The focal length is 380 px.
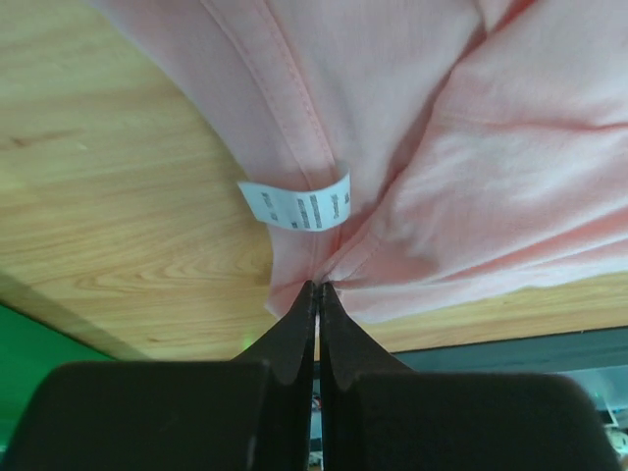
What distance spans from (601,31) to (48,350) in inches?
10.28

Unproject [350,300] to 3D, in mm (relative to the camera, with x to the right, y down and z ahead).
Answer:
(13, 27, 163)

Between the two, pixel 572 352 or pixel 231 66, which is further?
pixel 572 352

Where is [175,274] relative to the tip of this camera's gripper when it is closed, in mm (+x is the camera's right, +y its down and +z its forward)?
(-65, -4, 26)

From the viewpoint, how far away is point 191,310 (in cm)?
21.0

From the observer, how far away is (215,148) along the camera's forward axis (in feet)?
0.37

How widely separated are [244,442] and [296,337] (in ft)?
0.20

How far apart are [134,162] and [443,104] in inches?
3.55

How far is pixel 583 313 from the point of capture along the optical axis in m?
0.26

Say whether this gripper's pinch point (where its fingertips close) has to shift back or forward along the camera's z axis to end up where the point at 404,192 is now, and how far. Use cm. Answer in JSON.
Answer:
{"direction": "back", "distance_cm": 2.6}

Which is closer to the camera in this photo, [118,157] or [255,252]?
[118,157]

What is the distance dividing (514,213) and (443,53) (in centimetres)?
6.2

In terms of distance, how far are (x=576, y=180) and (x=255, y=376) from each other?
12.4 centimetres

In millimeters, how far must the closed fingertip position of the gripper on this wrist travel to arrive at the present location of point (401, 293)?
36

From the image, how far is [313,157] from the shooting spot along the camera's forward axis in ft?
0.37

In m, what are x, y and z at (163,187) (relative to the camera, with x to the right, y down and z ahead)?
(-0.051, -0.017, 0.125)

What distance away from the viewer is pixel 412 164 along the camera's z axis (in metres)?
0.12

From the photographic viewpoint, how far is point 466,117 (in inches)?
4.05

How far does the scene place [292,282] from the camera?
16.7cm

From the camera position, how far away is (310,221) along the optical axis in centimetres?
13.1

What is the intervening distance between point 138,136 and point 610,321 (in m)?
0.33

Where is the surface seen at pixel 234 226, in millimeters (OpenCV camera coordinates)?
(-33, -5, 146)

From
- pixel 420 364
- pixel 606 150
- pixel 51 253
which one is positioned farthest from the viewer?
pixel 420 364

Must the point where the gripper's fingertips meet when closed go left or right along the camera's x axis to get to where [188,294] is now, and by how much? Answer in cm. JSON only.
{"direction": "left", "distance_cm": 6.5}

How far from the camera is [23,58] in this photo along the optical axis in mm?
85

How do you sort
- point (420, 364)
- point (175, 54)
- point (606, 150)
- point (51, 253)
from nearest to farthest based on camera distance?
point (175, 54)
point (606, 150)
point (51, 253)
point (420, 364)

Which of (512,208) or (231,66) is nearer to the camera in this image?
(231,66)
